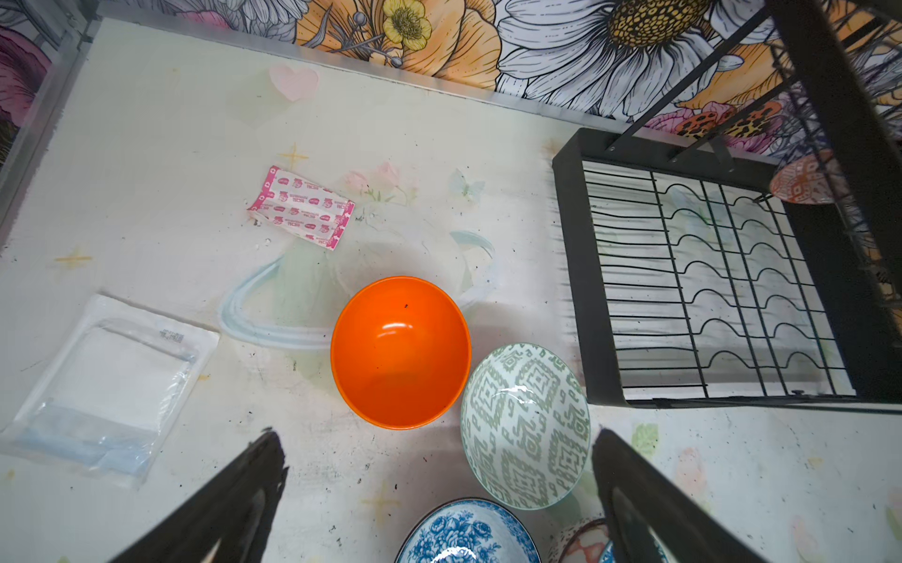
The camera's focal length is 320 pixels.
Holding the orange bowl at (400, 351) in place, would the gripper need a rightward shift to come in line with it? Answer yes or no.
no
In the photo, do the fingertips sit to the right or to the left of the grey-green bowl at (524, 423)?
left
in this photo, which way does the pink packet have to slide to end up at the grey-green bowl at (524, 423): right or left?
right
